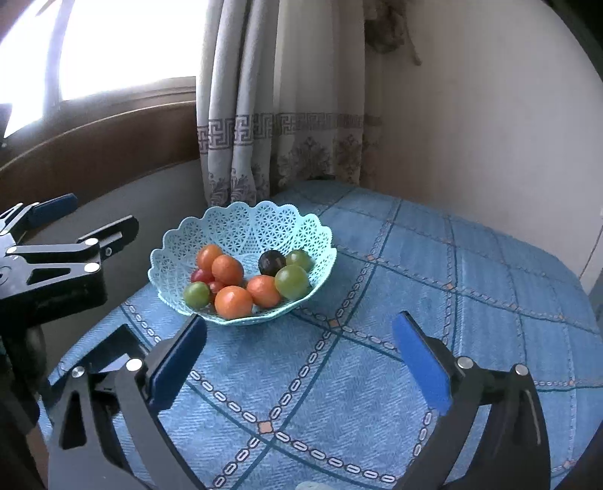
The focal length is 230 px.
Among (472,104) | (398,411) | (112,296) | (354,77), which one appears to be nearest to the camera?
(398,411)

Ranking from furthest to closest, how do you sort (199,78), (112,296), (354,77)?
1. (354,77)
2. (112,296)
3. (199,78)

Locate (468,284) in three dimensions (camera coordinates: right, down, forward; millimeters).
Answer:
(252, 53, 278)

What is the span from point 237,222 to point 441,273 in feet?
1.038

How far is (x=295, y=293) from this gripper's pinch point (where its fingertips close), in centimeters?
9.1

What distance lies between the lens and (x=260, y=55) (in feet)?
0.845

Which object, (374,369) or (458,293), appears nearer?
(374,369)

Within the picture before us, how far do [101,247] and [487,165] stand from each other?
4.139 feet

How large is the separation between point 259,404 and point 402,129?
3.839 feet

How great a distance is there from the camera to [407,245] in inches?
13.89

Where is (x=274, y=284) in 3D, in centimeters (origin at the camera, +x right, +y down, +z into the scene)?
(-2.6, 3.6, 23.5)

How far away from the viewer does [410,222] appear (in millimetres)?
416

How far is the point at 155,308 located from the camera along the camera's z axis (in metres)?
0.232

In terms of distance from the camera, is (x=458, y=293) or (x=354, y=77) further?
(x=354, y=77)

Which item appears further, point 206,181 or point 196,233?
point 206,181

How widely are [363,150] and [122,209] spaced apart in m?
1.027

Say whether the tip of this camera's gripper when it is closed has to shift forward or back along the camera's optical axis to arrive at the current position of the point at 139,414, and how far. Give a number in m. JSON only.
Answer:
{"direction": "back", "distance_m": 0.090}

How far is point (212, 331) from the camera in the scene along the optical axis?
0.219 m

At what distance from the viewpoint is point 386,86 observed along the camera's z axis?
85.6 cm

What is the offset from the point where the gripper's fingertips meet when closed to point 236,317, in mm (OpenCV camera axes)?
(-61, 28, 79)

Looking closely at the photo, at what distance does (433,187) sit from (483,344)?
99.6cm

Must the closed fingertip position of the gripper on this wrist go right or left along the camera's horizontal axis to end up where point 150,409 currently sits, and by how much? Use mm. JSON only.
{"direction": "left", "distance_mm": 45}

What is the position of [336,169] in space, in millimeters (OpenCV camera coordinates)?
(130, -279, 778)

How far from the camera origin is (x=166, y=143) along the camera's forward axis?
0.317 m

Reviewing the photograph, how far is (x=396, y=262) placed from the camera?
317 millimetres

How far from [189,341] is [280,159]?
46.3cm

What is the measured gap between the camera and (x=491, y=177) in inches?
30.74
